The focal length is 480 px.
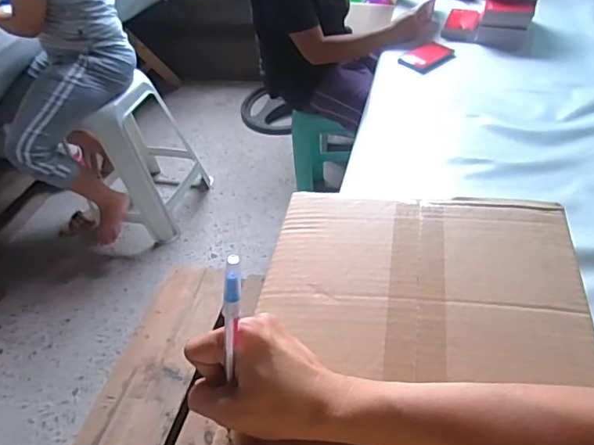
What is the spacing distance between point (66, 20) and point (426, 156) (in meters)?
1.468

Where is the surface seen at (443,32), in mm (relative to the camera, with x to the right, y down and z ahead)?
(463, -601, 1462)

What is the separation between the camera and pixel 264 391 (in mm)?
298

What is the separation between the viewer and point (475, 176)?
99.8 centimetres

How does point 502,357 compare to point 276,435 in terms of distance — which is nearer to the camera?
point 276,435

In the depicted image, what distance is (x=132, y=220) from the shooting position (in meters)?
2.319

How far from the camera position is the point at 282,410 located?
29.6 centimetres

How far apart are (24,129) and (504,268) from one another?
1.936 meters

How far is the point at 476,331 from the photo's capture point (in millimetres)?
363

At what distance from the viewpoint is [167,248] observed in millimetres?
2378

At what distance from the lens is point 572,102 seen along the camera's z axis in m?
1.114

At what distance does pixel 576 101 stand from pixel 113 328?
1.901m

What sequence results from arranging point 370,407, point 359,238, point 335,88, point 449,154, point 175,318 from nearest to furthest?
point 370,407 → point 359,238 → point 449,154 → point 335,88 → point 175,318

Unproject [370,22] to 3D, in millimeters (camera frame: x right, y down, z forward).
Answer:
(323, -870, 2050)

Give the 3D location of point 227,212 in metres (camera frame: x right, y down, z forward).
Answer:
(-0.338, -0.052, 2.480)

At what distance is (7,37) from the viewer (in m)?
2.057

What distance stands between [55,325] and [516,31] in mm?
2082

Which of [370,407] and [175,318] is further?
[175,318]

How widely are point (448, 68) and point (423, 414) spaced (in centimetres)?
123.6

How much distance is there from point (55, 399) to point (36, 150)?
909mm

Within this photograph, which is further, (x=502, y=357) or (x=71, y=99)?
(x=71, y=99)

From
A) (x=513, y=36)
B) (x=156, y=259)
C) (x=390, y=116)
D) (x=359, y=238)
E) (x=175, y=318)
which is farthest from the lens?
(x=156, y=259)

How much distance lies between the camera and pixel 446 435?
0.271 metres
